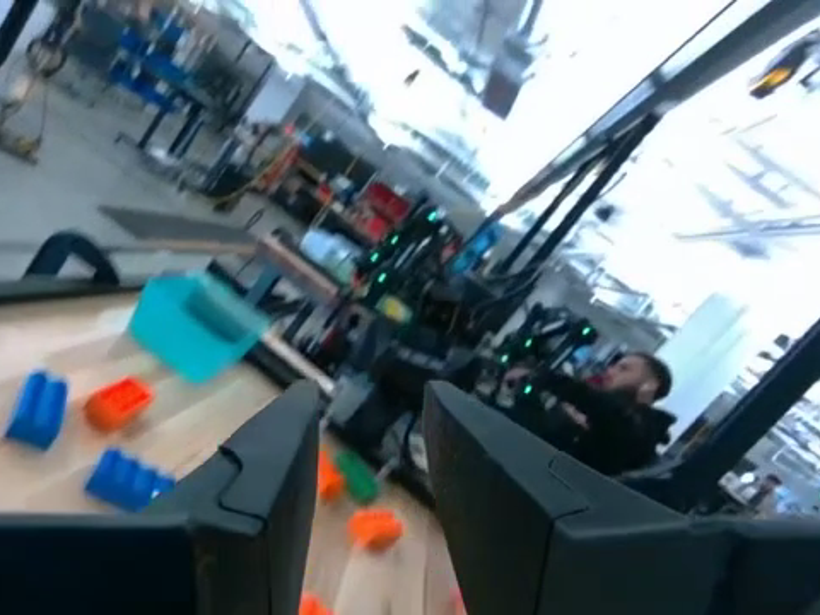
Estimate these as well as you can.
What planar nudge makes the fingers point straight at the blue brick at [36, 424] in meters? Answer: left: 0.220, down: 0.154
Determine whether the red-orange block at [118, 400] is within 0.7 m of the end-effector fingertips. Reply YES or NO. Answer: YES
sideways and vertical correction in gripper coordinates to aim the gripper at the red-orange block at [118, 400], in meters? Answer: left: 0.193, down: 0.178
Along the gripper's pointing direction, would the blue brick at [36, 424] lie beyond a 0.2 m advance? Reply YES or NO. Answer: YES
